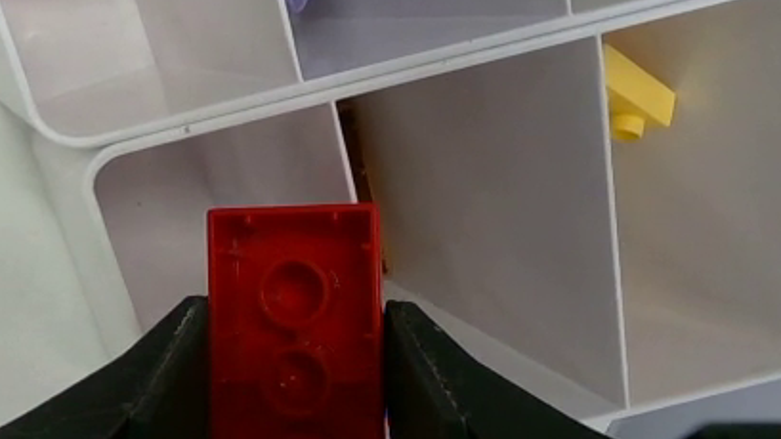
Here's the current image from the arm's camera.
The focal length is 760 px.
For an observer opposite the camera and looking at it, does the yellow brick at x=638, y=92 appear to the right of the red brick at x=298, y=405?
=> no
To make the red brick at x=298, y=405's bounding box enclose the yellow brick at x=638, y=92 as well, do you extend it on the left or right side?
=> right
